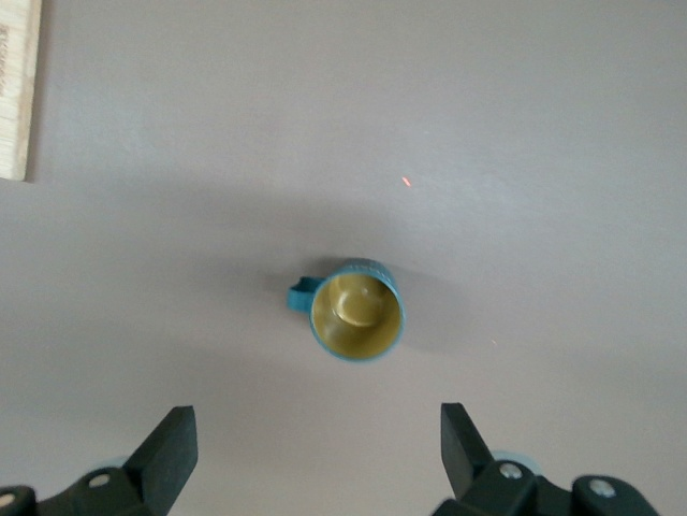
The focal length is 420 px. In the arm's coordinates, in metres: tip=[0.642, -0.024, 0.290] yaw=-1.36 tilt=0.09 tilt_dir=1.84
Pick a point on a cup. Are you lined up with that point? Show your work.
Cup: pixel (354, 305)
Where the gripper would land: (357, 283)
Error right in the picture ≈ -0.003 m
Error up in the picture ≈ -0.024 m
Picture right, in the arm's axes = (cos(yaw), sin(yaw)) = (cos(-1.36), sin(-1.36)) = (0.209, -0.978)
Picture up, in the arm's axes = (-sin(yaw), cos(yaw)) = (0.978, 0.209)
Move = error right · picture right + error up · picture up = -0.003 · (0.209, -0.978) + (-0.024) · (0.978, 0.209) = (-0.024, -0.002) m
New position = tip + move = (0.642, -0.024) + (-0.024, -0.002) = (0.618, -0.026) m
Distance to move = √((-0.024)² + (-0.002)²) = 0.024 m
Lined up (within 0.02 m)? 0.024 ≥ 0.02, so no
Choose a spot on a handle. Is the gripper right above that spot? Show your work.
Handle: pixel (302, 295)
Where the gripper would land: (357, 283)
Error right in the picture ≈ -0.046 m
Error up in the picture ≈ 0.003 m
Picture right, in the arm's axes = (cos(yaw), sin(yaw)) = (cos(-1.36), sin(-1.36)) = (0.209, -0.978)
Picture up, in the arm's axes = (-sin(yaw), cos(yaw)) = (0.978, 0.209)
Move = error right · picture right + error up · picture up = -0.046 · (0.209, -0.978) + 0.003 · (0.978, 0.209) = (-0.007, 0.046) m
New position = tip + move = (0.642, -0.024) + (-0.007, 0.046) = (0.635, 0.022) m
Distance to move = √((-0.007)² + 0.046²) = 0.047 m
Lined up (within 0.02 m)? 0.047 ≥ 0.02, so no
